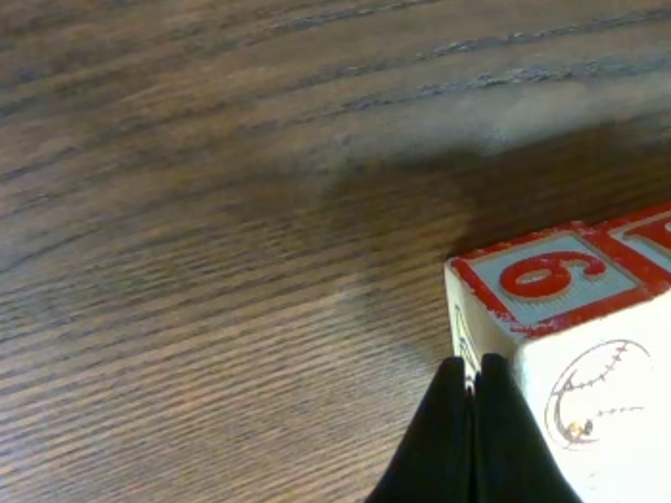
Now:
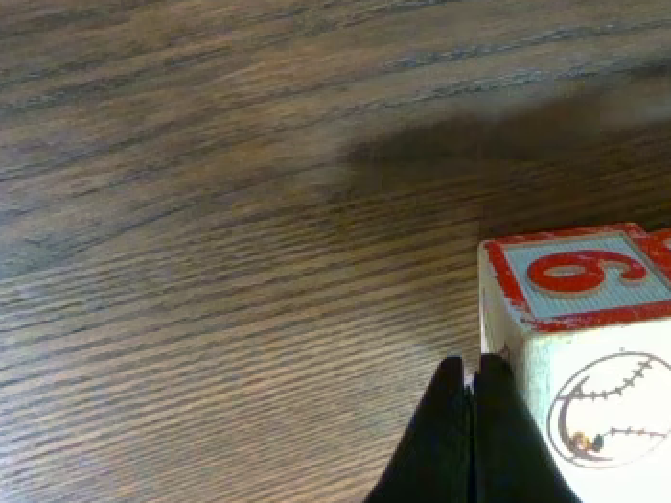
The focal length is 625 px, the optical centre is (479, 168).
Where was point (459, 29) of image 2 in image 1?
[363, 44]
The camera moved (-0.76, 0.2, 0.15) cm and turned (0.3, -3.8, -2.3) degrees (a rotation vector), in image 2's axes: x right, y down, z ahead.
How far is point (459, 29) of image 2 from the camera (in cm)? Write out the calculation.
Match in image 1: (363, 44)
Lens distortion: small
Without the rotation = (363, 44) rotated by (-0.3, 3.8, 2.3) degrees = (410, 45)
Shift in x = 410 − 459 = -49 px
Pixels from centre = 410 − 479 = -69 px
Depth = (focal length × move right − pixels from centre × move ahead) ÷ shift = (625 × (-0.76) − (-69) × 0.15) ÷ (-49) = (-475 − (-10.35)) ÷ (-49) = -464.65 ÷ (-49) = 9.5 cm
